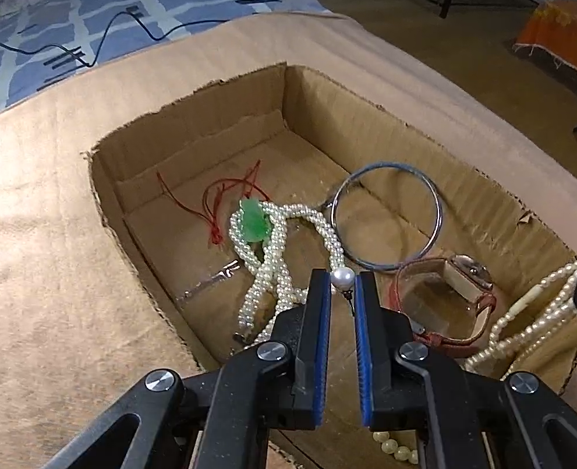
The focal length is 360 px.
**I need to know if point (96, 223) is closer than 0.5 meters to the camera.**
Yes

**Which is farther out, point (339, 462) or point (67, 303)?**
point (67, 303)

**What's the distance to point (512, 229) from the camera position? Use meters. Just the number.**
0.181

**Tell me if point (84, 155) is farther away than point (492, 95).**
No

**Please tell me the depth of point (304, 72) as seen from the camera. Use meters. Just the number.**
0.246

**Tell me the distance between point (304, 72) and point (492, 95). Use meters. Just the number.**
1.016

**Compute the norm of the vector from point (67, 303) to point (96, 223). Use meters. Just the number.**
0.063

